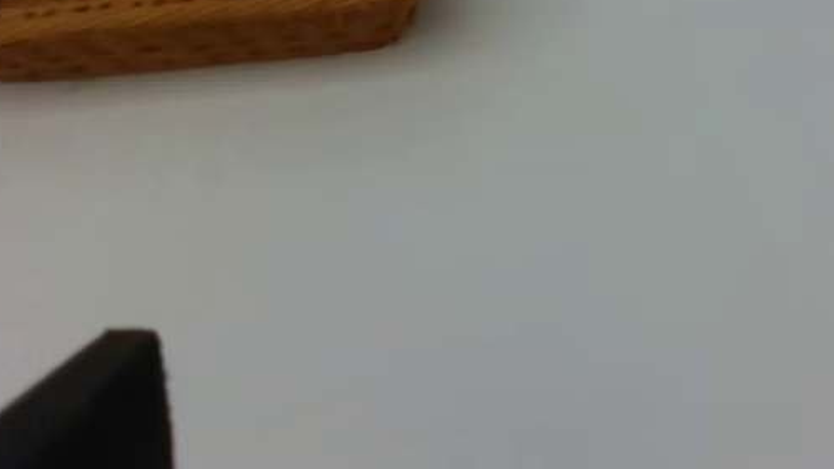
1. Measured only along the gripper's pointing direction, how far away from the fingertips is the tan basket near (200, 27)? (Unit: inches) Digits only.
14.5
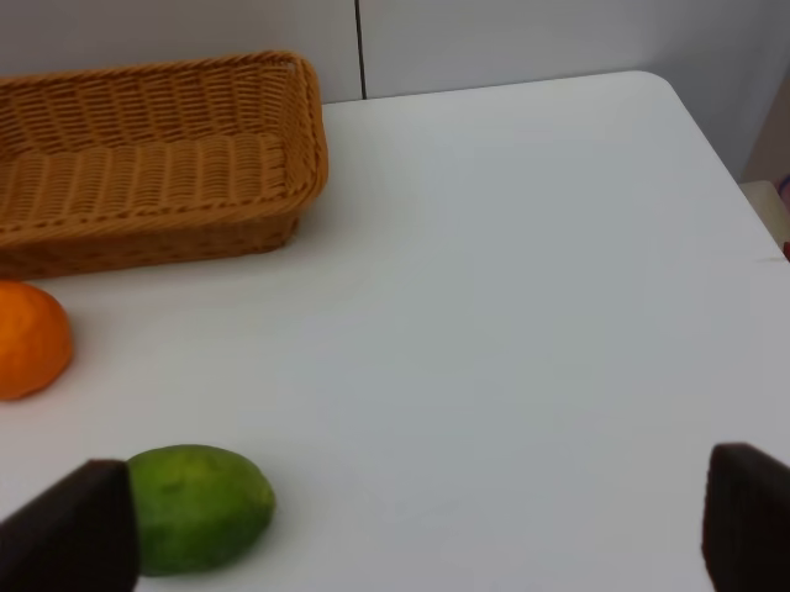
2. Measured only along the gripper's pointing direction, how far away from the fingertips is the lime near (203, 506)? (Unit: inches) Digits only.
7.3
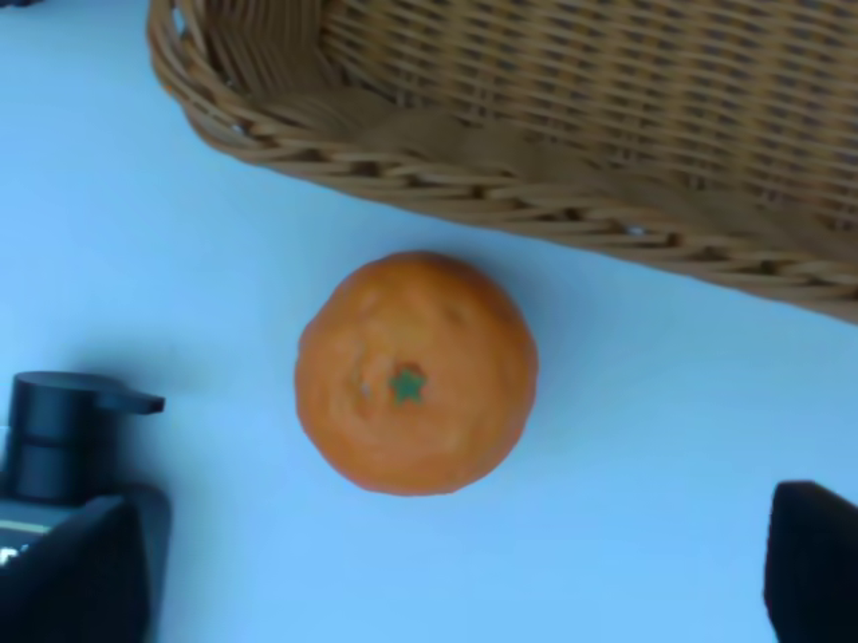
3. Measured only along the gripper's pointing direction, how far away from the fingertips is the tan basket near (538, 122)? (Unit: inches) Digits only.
6.7
